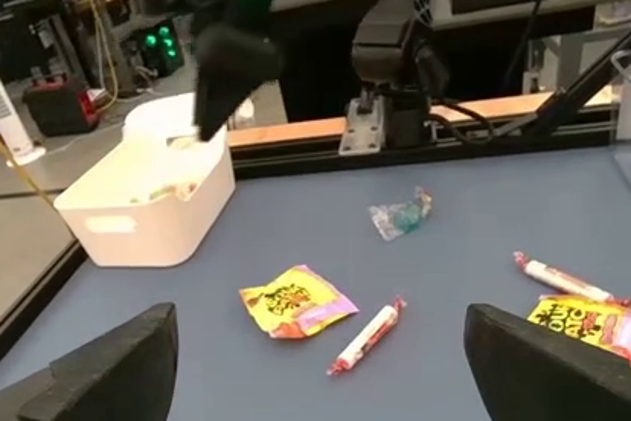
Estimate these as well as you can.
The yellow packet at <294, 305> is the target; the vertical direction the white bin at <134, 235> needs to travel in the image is down.
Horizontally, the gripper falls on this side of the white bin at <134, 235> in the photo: right
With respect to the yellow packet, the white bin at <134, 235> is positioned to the left in the frame.
